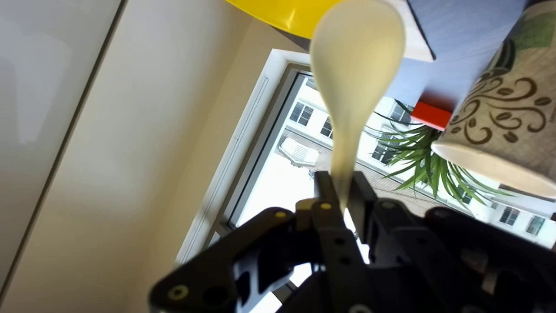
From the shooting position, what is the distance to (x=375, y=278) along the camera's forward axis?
8.7 centimetres

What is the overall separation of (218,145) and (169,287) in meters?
1.624

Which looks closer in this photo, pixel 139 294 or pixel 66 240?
pixel 66 240

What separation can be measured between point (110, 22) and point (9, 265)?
1.233 meters

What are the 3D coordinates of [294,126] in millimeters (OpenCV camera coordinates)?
(82, -181, 1830)

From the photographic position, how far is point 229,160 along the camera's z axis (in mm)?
1654

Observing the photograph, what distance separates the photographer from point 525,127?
0.637 feet

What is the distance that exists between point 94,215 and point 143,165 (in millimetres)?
346

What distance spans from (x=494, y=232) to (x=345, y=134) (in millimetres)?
69

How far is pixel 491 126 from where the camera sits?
203mm

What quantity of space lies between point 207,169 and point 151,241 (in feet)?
1.961

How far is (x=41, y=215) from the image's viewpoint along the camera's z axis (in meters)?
1.501

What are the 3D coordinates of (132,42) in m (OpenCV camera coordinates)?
(-0.704, -0.548, 1.513)

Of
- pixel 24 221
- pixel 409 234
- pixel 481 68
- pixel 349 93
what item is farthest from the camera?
pixel 24 221

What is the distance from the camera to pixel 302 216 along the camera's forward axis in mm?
128

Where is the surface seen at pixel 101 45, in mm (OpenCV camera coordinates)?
(-810, -509, 1445)

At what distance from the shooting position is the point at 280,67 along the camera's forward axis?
168.2 cm

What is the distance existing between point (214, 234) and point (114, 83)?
90.9cm

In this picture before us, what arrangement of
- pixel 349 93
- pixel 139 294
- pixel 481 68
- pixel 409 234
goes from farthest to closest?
pixel 139 294, pixel 481 68, pixel 349 93, pixel 409 234

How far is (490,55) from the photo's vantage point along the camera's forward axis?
31.5cm

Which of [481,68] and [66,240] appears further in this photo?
[66,240]

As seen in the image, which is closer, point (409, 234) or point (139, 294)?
point (409, 234)

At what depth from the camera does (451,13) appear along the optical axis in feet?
0.912
